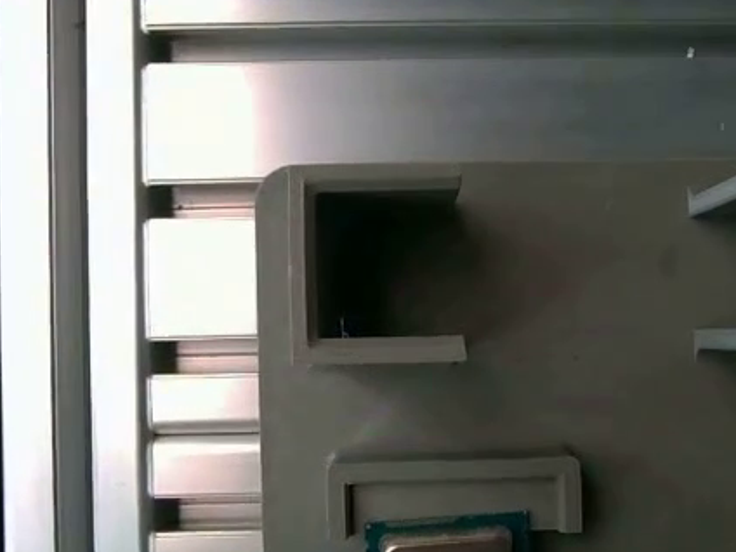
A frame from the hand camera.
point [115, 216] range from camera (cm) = 18.1
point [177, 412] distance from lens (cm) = 17.7
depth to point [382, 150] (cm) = 17.8
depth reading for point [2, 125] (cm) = 18.4
